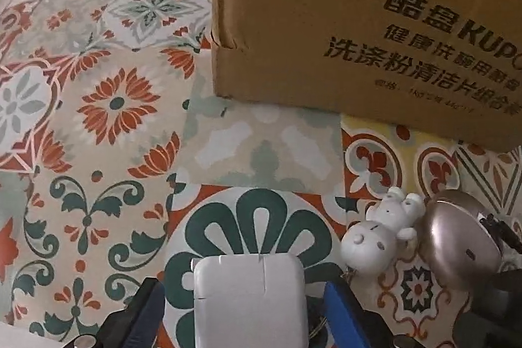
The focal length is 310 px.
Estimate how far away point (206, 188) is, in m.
0.16
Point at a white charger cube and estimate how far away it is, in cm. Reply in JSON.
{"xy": [251, 312], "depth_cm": 11.0}
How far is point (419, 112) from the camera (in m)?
0.15
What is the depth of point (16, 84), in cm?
17.4
